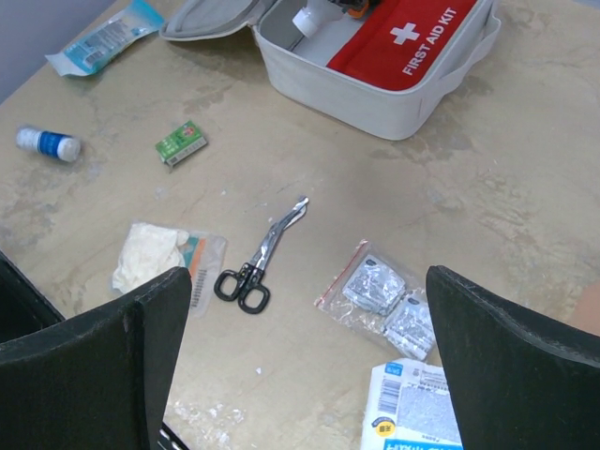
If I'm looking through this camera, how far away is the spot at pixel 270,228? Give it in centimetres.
approx. 46.4 centimetres

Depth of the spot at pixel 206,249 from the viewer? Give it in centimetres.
approx. 47.0 centimetres

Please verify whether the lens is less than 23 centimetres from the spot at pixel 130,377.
yes

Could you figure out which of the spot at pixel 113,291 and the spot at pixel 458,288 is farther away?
the spot at pixel 113,291

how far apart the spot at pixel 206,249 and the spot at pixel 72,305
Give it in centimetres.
approx. 17.0 centimetres

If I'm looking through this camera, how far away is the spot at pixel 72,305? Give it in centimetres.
approx. 47.5 centimetres

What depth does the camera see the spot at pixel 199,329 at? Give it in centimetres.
approx. 43.5 centimetres

